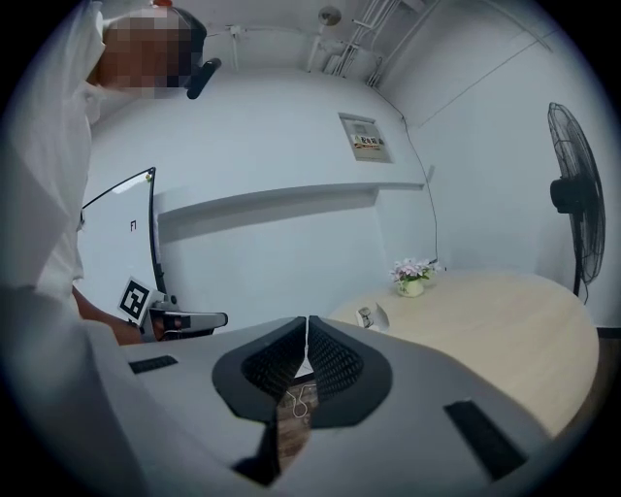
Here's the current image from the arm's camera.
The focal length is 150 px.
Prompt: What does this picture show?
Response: A fisheye view from a gripper shows a white-walled room with a person in white on the left, a whiteboard behind, a rounded wooden table with flowers, and a black fan on the right.

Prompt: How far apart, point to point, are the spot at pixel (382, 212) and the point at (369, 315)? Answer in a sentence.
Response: Going straight from the spot at pixel (382, 212) to the point at (369, 315) covers 947 mm.

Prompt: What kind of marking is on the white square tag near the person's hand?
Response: A blocky black-and-white marker pattern

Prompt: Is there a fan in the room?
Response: Yes, there is a black fan on the right side.

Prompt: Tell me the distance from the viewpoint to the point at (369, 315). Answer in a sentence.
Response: The depth of the point at (369, 315) is 507 mm.

